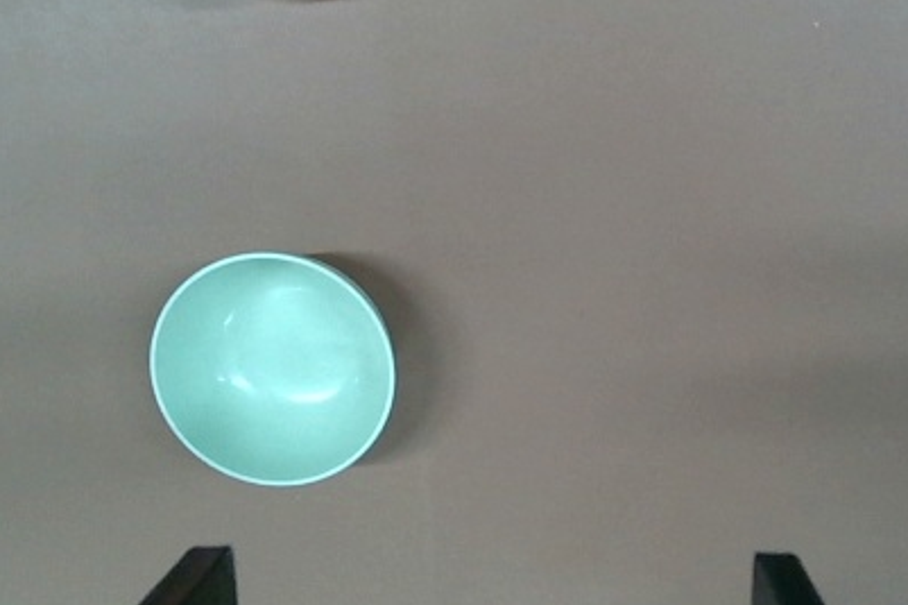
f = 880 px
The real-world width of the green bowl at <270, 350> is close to 13.4 cm.
